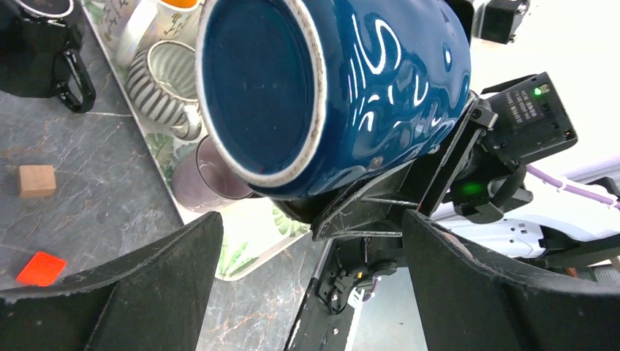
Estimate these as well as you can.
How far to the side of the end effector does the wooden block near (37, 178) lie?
10.4 inches left
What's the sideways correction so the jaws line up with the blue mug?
0.3 inches right
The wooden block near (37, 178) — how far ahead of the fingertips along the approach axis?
roughly 4.3 inches
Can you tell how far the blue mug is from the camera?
roughly 3.3 inches
